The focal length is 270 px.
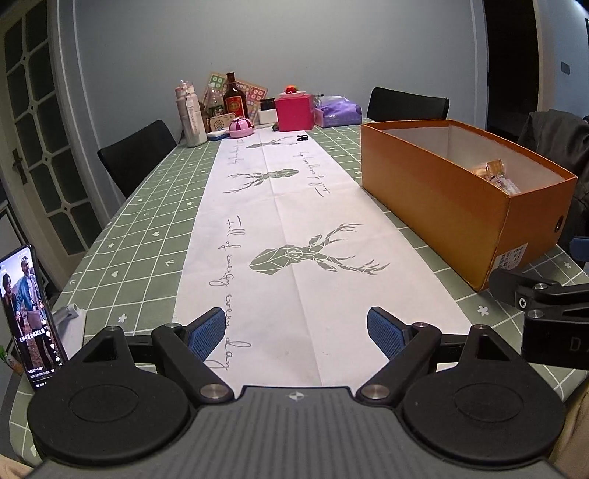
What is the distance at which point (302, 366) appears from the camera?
21.4 centimetres

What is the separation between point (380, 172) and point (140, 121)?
117.1cm

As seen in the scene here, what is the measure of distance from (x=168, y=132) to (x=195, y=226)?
805mm

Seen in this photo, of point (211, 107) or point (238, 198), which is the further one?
point (211, 107)

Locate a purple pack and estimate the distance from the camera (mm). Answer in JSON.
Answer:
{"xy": [339, 111], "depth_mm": 870}

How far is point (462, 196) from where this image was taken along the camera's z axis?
0.797 ft

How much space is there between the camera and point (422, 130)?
44.3 cm

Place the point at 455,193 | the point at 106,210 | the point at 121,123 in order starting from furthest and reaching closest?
1. the point at 106,210
2. the point at 121,123
3. the point at 455,193

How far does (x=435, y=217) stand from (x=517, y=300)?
210 mm

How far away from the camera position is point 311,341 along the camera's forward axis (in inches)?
9.23

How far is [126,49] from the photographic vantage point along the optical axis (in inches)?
32.44

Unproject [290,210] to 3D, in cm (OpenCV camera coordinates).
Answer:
(-0.8, -5.6, 43.3)

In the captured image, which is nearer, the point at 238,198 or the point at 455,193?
the point at 455,193

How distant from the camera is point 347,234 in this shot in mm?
364

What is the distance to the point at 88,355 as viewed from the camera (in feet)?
0.209

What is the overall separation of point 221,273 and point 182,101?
796 millimetres

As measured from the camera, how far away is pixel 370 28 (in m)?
0.938

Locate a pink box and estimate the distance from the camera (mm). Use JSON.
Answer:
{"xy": [293, 112], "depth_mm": 864}

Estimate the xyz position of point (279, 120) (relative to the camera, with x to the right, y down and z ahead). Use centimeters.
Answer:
(-5.5, -43.6, 88.7)
